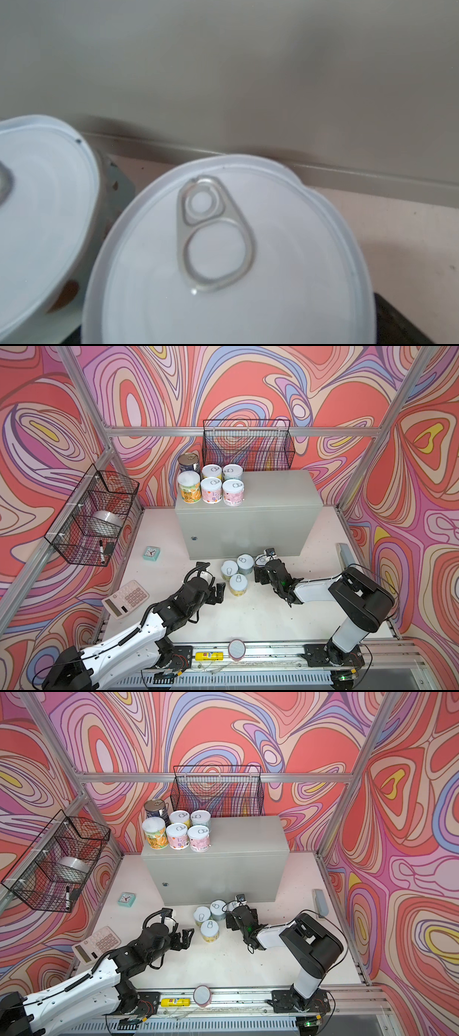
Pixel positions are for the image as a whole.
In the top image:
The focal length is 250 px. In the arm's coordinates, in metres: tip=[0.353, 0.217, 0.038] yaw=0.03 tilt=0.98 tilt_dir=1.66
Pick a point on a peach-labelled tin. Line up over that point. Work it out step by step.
Peach-labelled tin: pixel (226, 271)
Spot straight below the gripper: (237, 307)
Gap right in the image ≈ 0.000 m
Gap up in the image ≈ 0.008 m
Image right, in the arm's axes = (cos(yaw), sin(yaw)) = (cos(0.03), sin(0.03)) = (1.000, 0.030)
Image up, in the arm's axes = (-sin(yaw), cos(yaw)) = (-0.030, 1.000)
Move = gap right × image right + gap up × image up = 0.000 × (1.000, 0.030) + 0.008 × (-0.030, 1.000) = (0.000, 0.008) m
Goal = tip + move = (0.353, 0.217) + (0.000, 0.008) = (0.353, 0.225) m
Length of the move = √(0.000² + 0.008²) = 0.008 m
Lined up to begin with (within 0.02 m)? 0.008 < 0.02, so yes
